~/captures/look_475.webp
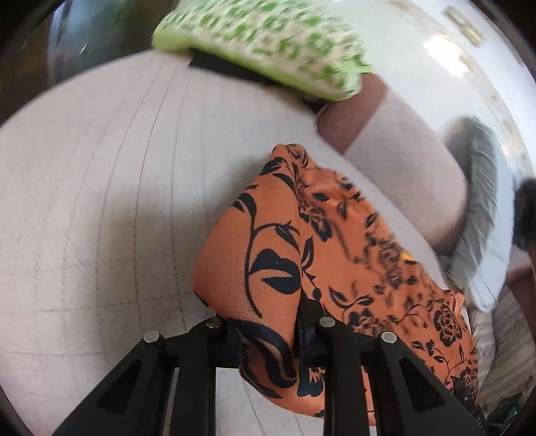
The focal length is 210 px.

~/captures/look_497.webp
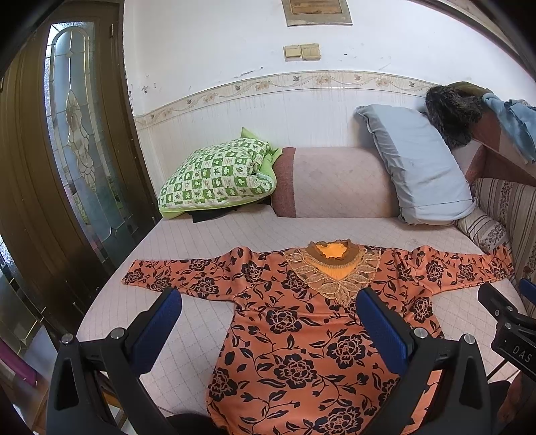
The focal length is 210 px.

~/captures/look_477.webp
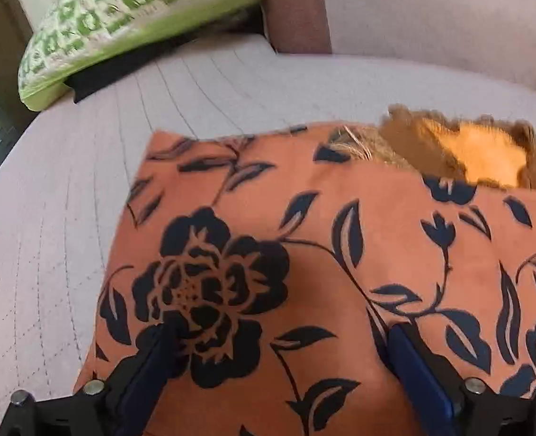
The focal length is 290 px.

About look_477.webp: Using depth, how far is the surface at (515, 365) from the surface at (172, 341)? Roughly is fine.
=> 143 mm.
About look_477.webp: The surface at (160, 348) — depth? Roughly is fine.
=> 91 mm.
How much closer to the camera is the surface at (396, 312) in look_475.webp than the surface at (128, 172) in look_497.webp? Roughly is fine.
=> 791 mm.
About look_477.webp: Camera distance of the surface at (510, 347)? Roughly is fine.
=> 80 mm.
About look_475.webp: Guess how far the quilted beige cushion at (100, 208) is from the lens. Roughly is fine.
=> 149 mm.
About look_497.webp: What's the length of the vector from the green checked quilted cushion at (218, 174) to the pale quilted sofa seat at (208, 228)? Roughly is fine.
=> 199 mm.
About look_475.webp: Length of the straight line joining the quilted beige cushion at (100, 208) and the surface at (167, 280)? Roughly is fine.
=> 100 mm.
